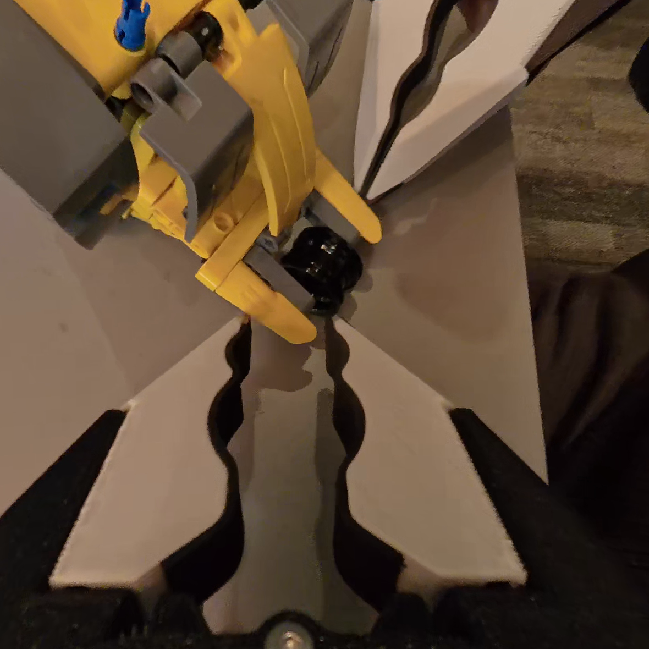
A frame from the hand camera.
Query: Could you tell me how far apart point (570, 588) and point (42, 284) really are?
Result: 20.8 cm
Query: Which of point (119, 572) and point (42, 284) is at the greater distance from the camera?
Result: point (42, 284)
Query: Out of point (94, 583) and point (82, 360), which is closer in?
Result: point (94, 583)
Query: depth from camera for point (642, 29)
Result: 149.5 cm
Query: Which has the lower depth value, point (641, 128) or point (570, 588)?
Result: point (570, 588)
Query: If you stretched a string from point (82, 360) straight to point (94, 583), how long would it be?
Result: 13.7 cm
